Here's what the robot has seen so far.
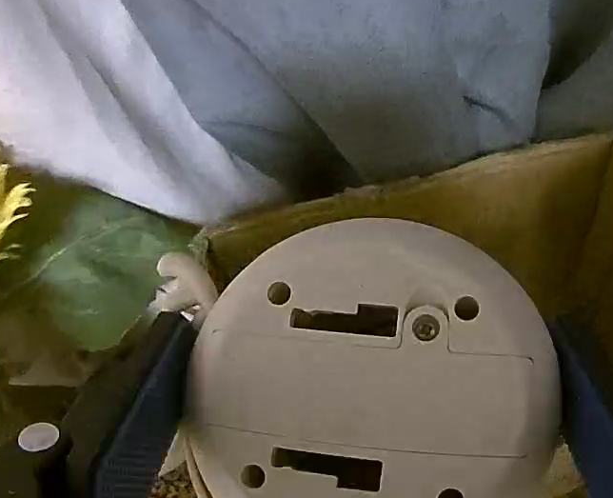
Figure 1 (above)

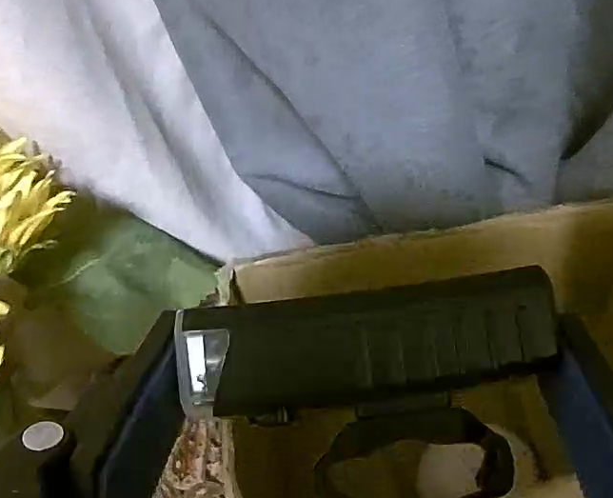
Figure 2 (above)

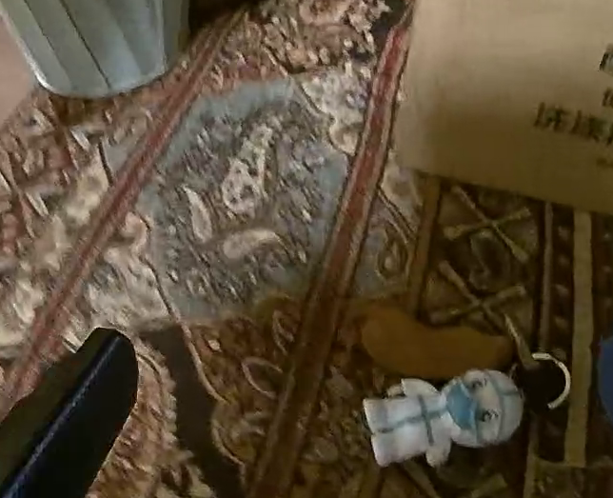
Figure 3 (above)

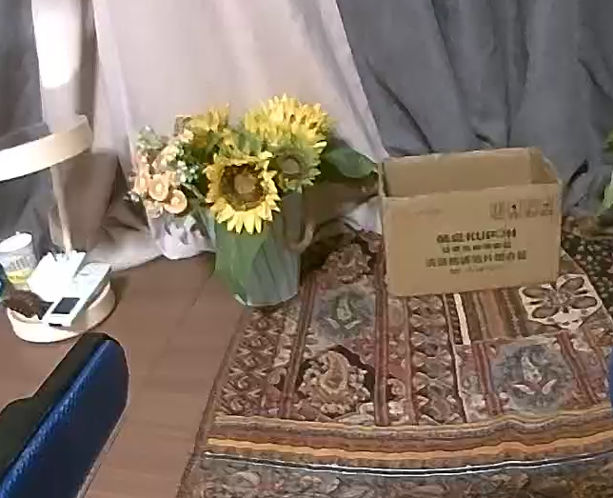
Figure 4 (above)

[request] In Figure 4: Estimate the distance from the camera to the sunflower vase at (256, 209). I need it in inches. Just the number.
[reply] 26.6
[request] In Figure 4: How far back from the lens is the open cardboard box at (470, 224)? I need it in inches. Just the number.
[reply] 28.3
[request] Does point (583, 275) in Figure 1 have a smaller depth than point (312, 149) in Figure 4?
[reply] yes
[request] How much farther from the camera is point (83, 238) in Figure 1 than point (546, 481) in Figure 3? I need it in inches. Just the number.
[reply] 3.2
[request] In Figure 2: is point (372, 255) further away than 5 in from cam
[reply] yes
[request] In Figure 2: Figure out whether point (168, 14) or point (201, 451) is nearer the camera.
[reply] point (168, 14)
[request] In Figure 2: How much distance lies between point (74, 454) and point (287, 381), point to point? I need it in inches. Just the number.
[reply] 1.5
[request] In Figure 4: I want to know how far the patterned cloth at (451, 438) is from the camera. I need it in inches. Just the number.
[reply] 21.2
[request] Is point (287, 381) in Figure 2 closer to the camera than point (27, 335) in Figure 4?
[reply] yes
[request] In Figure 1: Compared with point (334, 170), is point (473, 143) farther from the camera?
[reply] no
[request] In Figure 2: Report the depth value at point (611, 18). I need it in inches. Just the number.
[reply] 10.0
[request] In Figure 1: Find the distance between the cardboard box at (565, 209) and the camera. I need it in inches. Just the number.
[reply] 12.7
